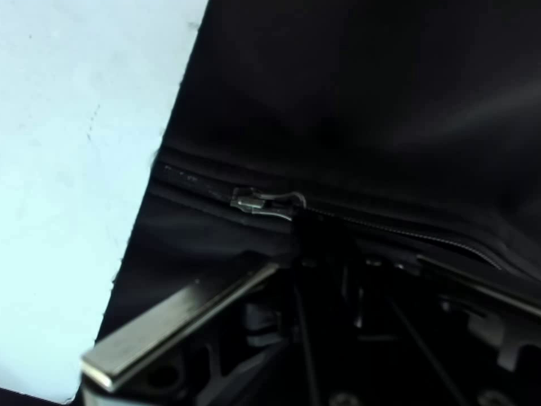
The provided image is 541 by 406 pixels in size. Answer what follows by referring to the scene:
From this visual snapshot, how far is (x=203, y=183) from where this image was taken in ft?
0.583

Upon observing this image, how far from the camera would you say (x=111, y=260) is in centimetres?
18.3

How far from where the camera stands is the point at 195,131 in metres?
0.167

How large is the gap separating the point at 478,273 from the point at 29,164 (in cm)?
16.7

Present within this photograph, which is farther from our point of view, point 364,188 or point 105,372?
point 364,188

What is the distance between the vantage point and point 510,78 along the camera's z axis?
0.169 meters

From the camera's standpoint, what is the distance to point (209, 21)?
150 millimetres

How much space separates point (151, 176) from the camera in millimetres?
173

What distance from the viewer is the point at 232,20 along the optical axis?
15.1 centimetres

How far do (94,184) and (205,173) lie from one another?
46 mm

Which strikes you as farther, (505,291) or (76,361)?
(76,361)

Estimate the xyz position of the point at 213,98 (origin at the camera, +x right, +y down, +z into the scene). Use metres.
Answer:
(-0.022, -0.041, 0.163)

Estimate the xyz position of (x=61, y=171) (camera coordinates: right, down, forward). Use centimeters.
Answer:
(-8.5, -1.3, 16.5)

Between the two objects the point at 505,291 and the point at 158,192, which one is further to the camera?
the point at 158,192

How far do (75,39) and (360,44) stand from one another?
0.105 metres

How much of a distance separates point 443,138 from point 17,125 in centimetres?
17.3

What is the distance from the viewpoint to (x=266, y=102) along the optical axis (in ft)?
0.545
